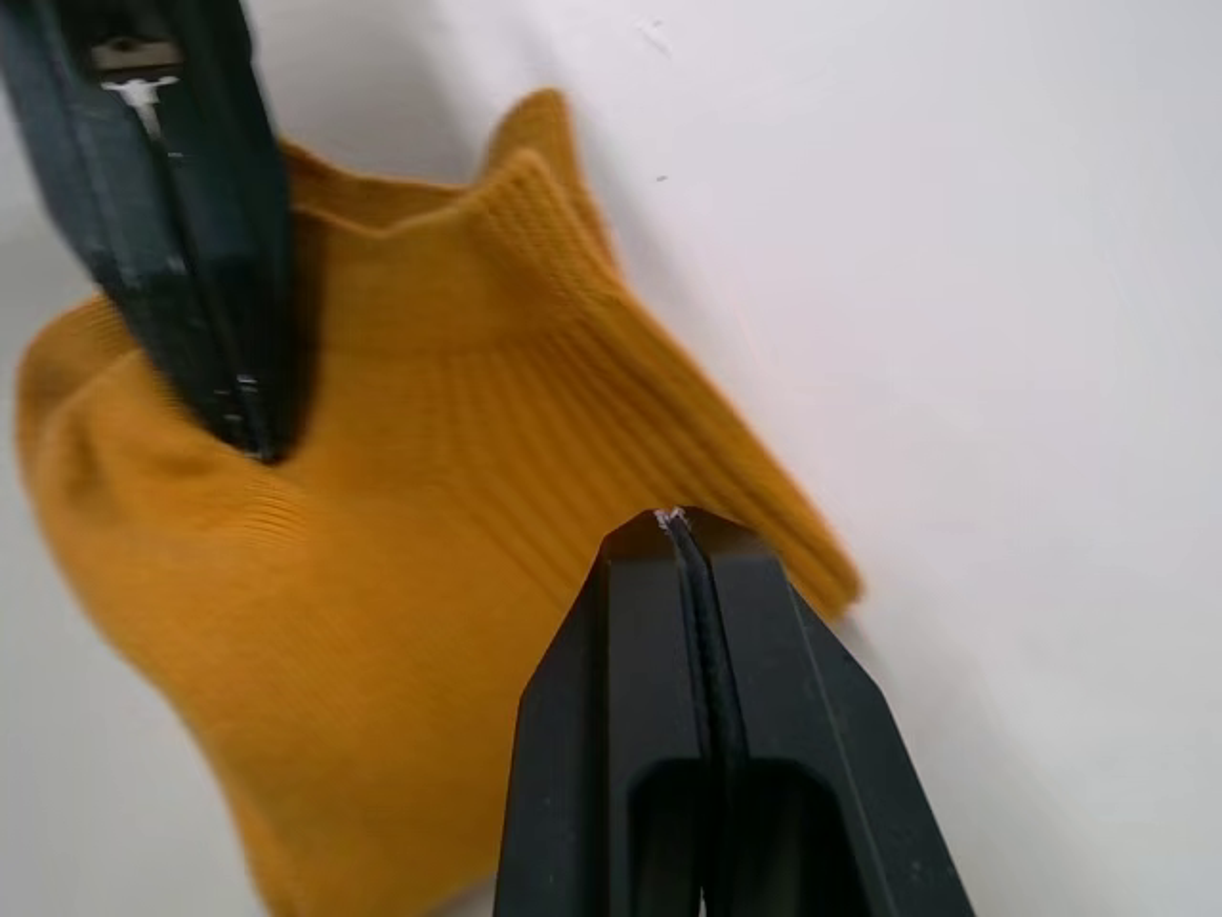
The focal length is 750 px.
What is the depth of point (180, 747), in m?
0.097
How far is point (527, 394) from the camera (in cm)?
10.8
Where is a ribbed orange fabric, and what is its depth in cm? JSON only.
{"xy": [346, 610], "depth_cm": 10.3}
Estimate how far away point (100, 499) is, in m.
0.108
